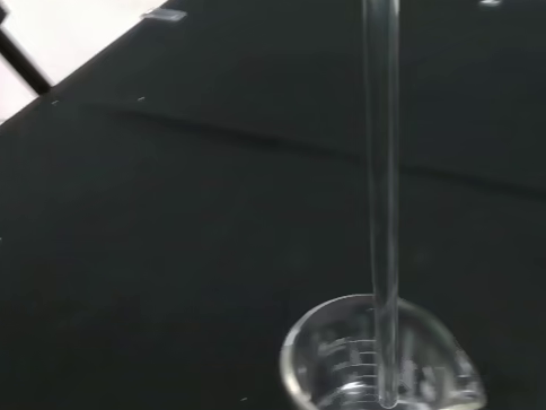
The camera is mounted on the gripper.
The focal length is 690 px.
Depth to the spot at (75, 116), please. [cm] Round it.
In camera coordinates, the spot at (75, 116) has a depth of 61 centimeters.
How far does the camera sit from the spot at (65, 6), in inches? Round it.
Relative to the camera, the spot at (65, 6) sits at a depth of 105 inches.
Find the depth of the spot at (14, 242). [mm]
The range from the camera to the spot at (14, 242) is 486 millimeters.
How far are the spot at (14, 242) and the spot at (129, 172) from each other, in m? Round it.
The spot at (129, 172) lies at a distance from the spot at (14, 242) of about 0.10 meters.
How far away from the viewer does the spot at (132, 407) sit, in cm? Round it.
The depth of the spot at (132, 407) is 37 centimeters.
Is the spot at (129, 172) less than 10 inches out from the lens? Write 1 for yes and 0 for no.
0
